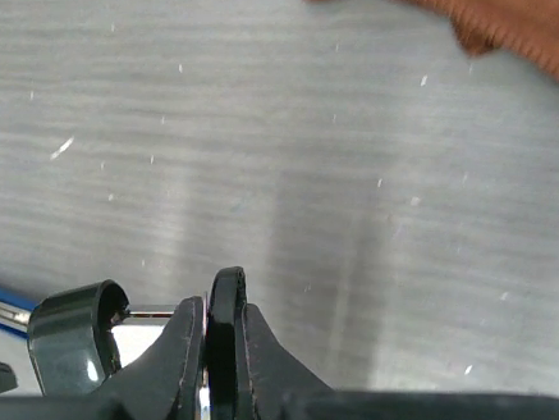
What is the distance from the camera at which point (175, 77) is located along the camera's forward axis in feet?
1.113

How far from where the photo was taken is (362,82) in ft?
0.967

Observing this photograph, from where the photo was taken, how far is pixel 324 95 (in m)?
0.302

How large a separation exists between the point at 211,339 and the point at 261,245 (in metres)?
0.192

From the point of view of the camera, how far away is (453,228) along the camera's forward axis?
0.887 feet

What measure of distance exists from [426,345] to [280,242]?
99 mm

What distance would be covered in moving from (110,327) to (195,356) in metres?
0.058

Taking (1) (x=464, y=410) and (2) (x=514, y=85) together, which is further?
(2) (x=514, y=85)

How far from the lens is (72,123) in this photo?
0.368 m

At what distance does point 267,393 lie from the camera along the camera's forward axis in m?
0.078

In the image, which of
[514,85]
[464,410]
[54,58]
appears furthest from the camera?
[54,58]

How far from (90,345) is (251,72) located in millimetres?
225

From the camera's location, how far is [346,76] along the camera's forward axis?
0.979 ft

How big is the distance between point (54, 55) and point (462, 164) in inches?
11.94

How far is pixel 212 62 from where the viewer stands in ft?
1.083

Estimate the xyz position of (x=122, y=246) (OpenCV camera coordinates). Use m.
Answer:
(-0.110, 0.025, 0.342)

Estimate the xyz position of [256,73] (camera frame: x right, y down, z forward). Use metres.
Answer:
(-0.015, -0.084, 0.318)

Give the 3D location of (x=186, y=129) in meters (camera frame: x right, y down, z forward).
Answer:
(-0.062, -0.052, 0.333)

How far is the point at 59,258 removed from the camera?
1.186ft

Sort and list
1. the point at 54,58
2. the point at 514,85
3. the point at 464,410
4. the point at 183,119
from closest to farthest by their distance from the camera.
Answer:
the point at 464,410, the point at 514,85, the point at 183,119, the point at 54,58

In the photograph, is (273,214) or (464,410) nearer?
(464,410)

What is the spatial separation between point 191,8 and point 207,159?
10.3 cm

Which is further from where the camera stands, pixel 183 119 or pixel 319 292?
pixel 183 119
